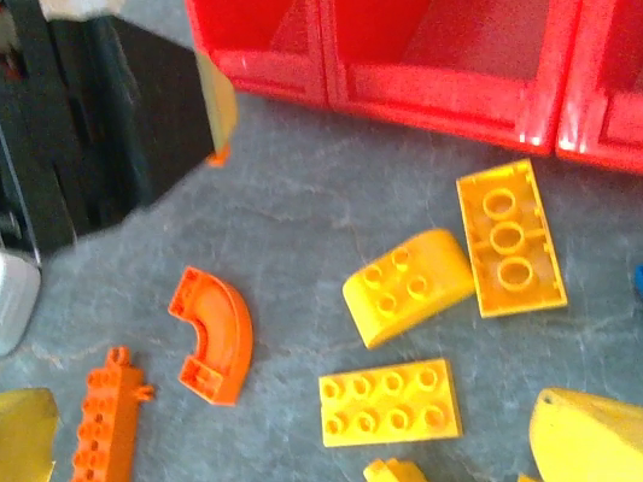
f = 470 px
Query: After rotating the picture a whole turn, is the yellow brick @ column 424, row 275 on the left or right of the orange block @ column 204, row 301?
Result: Right.
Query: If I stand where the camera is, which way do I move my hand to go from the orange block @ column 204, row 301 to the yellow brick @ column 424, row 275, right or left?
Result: Right.
